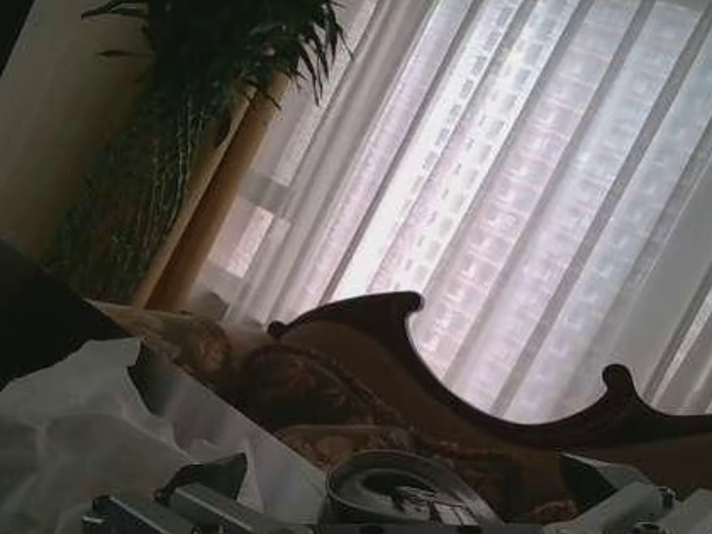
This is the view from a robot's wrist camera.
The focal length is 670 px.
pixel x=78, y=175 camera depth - 9 ft.
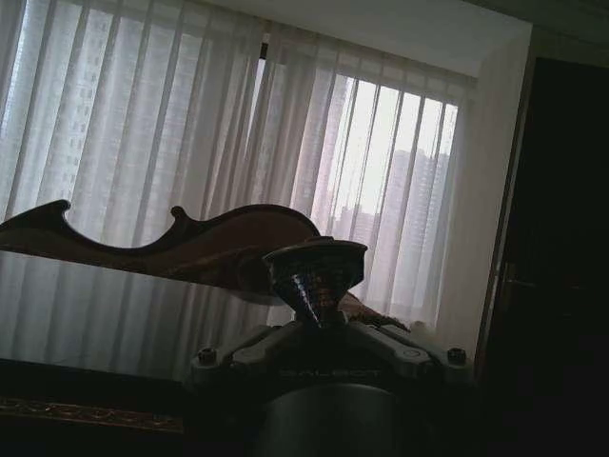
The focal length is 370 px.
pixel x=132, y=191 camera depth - 8 ft.
